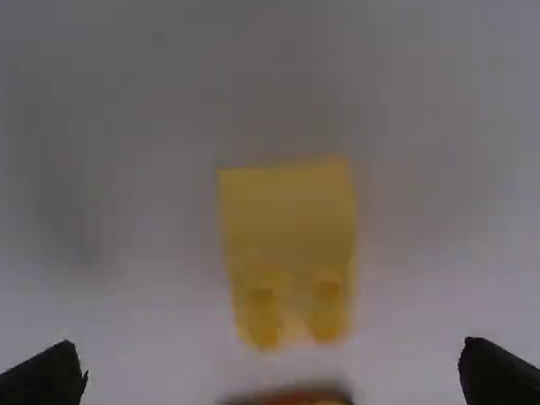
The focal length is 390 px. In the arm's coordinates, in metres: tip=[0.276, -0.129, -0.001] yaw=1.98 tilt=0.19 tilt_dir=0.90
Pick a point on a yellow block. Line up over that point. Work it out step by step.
Yellow block: at (288, 246)
Spot straight below the gripper: (263, 273)
Offset right in the image ~ 0.007 m
Offset up in the image ~ 0.017 m
Image right, in the arm's axes = (cos(yaw), sin(yaw)) = (cos(1.98), sin(1.98)) = (-0.398, 0.917)
Image up, in the arm's axes = (-sin(yaw), cos(yaw)) = (-0.917, -0.398)
Move = offset right * image right + offset up * image up = 0.007 * (-0.398, 0.917) + 0.017 * (-0.917, -0.398) = (-0.018, 0.000) m
Goal = tip + move = (0.276, -0.129) + (-0.018, 0.000) = (0.258, -0.129) m
Distance to move = sqrt((-0.018)**2 + 0.000**2) = 0.018 m
Lined up to begin with (within 0.02 m)? 0.018 < 0.02, so yes
